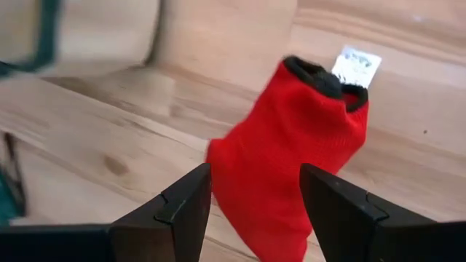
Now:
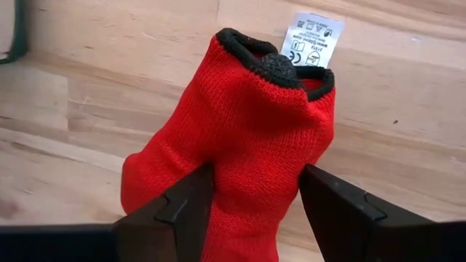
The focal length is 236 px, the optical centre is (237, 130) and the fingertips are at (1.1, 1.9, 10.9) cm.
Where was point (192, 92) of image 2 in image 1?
[263, 99]
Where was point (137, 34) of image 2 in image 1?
[230, 52]
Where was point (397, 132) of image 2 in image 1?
[427, 140]
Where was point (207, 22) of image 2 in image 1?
[280, 47]
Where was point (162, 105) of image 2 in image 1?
[239, 103]
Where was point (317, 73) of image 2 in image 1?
[356, 91]
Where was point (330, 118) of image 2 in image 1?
[362, 126]
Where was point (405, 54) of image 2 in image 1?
[436, 78]
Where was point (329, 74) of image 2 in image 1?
[364, 93]
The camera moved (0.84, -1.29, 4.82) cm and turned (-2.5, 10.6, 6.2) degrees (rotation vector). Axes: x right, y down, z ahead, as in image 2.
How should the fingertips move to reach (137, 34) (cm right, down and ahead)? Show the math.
Same point in image 1: (230, 52)
Lens distortion: small
With the camera's turn undone = (230, 52) rotated by (2.5, -10.6, -6.2) degrees = (176, 42)
Disparity in x = 176 − 137 = 39 px
Pixels from centre = 176 − 237 = -61 px
Depth = (focal length × move right − pixels from centre × move ahead) / disparity = (236 × 0.84 − (-61) × 4.82) / 39 = (198.24 − (-294.02)) / 39 = 492.26 / 39 = 12.6 cm
Right of the camera = (x − centre x) × depth / focal length = (137 − 237) × 12.6 / 236 = -5.3 cm
Down from the camera = (y − centre y) × depth / focal length = (34 − 130) × 12.6 / 236 = -5.1 cm
From the fingertips = (right, down, depth) − fingertips = (-5.3, -5.1, 12.6) − (1.1, 1.9, 10.9) = (-6.4, -7.0, 1.7) cm
Would closing now pinch that exact spot? no
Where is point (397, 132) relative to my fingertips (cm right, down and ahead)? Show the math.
Same point in image 1: (427, 140)
Lens distortion: small
With the camera's turn undone = (427, 140) rotated by (2.5, -10.6, -6.2) degrees = (363, 113)
Disparity in x = 363 − 397 = -34 px
Pixels from centre = 363 − 237 = 126 px
Depth = (focal length × move right − pixels from centre × move ahead) / disparity = (236 × 0.84 − 126 × 4.82) / (-34) = (198.24 − 607.32) / (-34) = -409.08 / (-34) = 12.0 cm
Right of the camera ≈ 8.3 cm
Down from the camera ≈ 0.1 cm
From the fingertips = (right, down, depth) − fingertips = (8.3, 0.1, 12.0) − (1.1, 1.9, 10.9) = (7.2, -1.8, 1.1) cm
Would closing now pinch that exact spot? no
